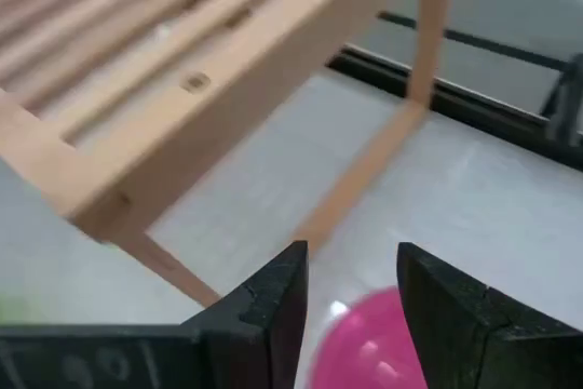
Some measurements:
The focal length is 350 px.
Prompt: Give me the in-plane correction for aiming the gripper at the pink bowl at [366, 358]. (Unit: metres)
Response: right: 0.018, down: 0.121

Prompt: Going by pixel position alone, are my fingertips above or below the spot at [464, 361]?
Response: above

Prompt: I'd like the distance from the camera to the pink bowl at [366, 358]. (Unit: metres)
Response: 0.225

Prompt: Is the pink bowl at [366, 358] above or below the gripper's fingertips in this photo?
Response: below

